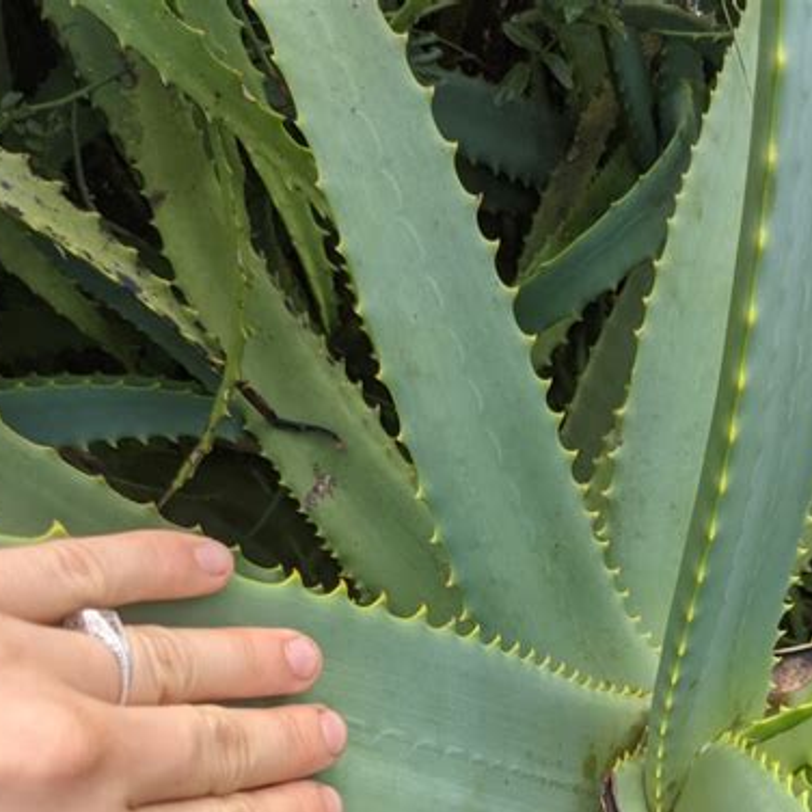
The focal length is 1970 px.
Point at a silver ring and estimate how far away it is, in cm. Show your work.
Pixel: (109, 638)
Endpoints: (85, 607), (130, 694)
Size in pixels = √((130 − 85)² + (694 − 607)²) = 98 px
True size ≈ 2.0 cm
Distance from the camera = focal length × true size ÷ size in pixels = 1970 × 2.0 ÷ 98 = 40.2 cm
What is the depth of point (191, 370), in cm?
56.8
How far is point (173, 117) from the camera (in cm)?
53.5
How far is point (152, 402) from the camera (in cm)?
54.9
